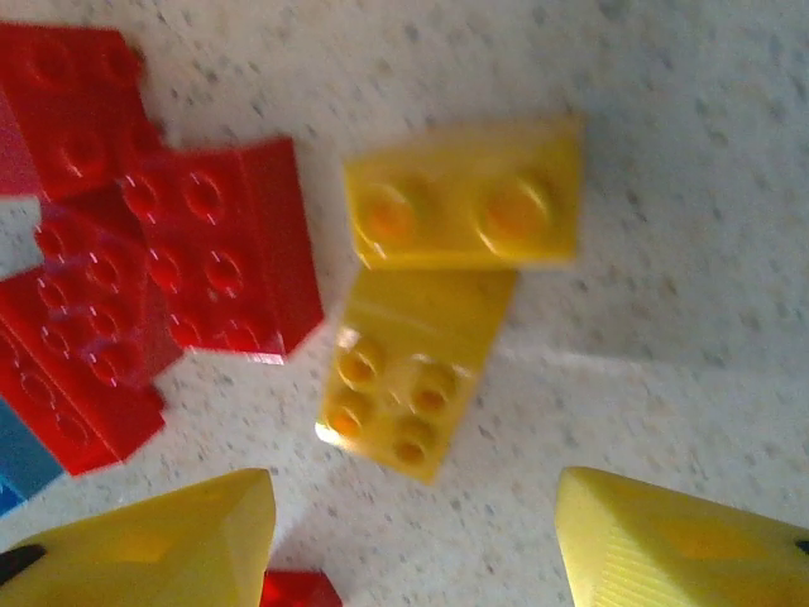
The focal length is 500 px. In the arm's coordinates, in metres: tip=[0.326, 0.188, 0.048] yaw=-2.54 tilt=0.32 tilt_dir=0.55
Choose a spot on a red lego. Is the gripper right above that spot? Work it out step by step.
Red lego: pixel (220, 214)
Where the gripper would land: (437, 435)
Offset right in the picture ≈ -0.045 m
Offset up in the picture ≈ 0.046 m
Picture right, in the arm's axes = (cos(yaw), sin(yaw)) = (cos(-2.54), sin(-2.54)) = (-0.824, -0.566)
Picture up, in the arm's axes = (-sin(yaw), cos(yaw)) = (0.566, -0.824)
Move = offset right × picture right + offset up × picture up = -0.045 × (-0.824, -0.566) + 0.046 × (0.566, -0.824) = (0.063, -0.012) m
Goal = tip + move = (0.326, 0.188) + (0.063, -0.012) = (0.389, 0.176) m
Length of the move = √(0.063² + (-0.012)²) = 0.064 m
Lined up (within 0.02 m)? 0.064 ≥ 0.02, so no
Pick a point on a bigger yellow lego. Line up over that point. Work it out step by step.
Bigger yellow lego: pixel (470, 196)
Where the gripper would land: (437, 435)
Offset right in the picture ≈ 0.010 m
Offset up in the picture ≈ 0.056 m
Picture right, in the arm's axes = (cos(yaw), sin(yaw)) = (cos(-2.54), sin(-2.54)) = (-0.824, -0.566)
Picture up, in the arm's axes = (-sin(yaw), cos(yaw)) = (0.566, -0.824)
Move = offset right × picture right + offset up × picture up = 0.010 × (-0.824, -0.566) + 0.056 × (0.566, -0.824) = (0.023, -0.052) m
Goal = tip + move = (0.326, 0.188) + (0.023, -0.052) = (0.349, 0.136) m
Length of the move = √(0.023² + (-0.052)²) = 0.057 m
Already lined up (within 0.02 m)? 0.057 ≥ 0.02, so no
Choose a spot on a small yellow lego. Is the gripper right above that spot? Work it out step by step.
Small yellow lego: pixel (417, 331)
Where the gripper would land: (437, 435)
Offset right in the picture ≈ -0.006 m
Offset up in the picture ≈ 0.023 m
Picture right, in the arm's axes = (cos(yaw), sin(yaw)) = (cos(-2.54), sin(-2.54)) = (-0.824, -0.566)
Picture up, in the arm's axes = (-sin(yaw), cos(yaw)) = (0.566, -0.824)
Move = offset right × picture right + offset up × picture up = -0.006 × (-0.824, -0.566) + 0.023 × (0.566, -0.824) = (0.018, -0.016) m
Goal = tip + move = (0.326, 0.188) + (0.018, -0.016) = (0.344, 0.172) m
Length of the move = √(0.018² + (-0.016)²) = 0.024 m
Lined up (within 0.02 m)? 0.024 ≥ 0.02, so no
